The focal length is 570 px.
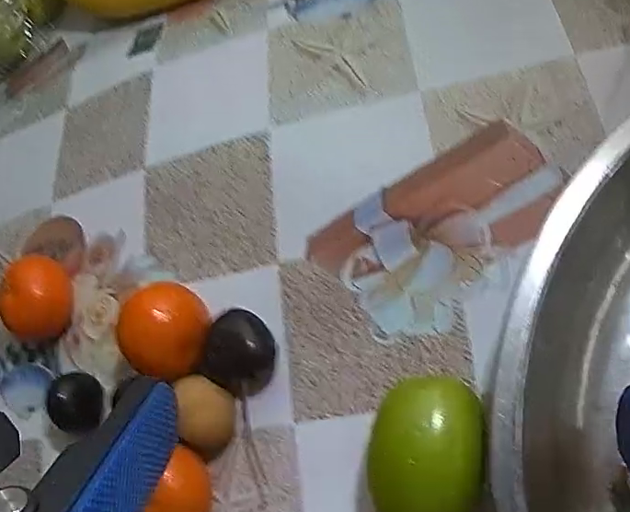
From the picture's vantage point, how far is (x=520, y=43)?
212mm

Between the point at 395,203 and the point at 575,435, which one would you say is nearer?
the point at 575,435

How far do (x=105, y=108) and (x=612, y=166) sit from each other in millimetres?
255

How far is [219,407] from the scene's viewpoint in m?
0.191

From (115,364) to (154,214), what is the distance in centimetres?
7.0

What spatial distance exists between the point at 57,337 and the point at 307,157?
14.8 centimetres

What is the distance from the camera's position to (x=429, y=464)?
14.5 cm

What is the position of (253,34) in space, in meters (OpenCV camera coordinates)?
(-0.033, -0.110, 0.267)

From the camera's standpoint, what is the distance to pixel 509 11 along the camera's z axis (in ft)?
0.720

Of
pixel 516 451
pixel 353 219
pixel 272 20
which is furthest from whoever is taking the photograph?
pixel 272 20

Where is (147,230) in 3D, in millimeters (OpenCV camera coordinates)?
(-77, -11, 250)

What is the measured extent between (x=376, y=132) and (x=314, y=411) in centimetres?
11.1

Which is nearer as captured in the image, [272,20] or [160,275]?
[160,275]

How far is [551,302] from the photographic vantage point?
15.1 centimetres

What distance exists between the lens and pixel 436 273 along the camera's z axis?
195mm

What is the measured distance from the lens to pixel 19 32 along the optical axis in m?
0.331

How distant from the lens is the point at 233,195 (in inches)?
9.35
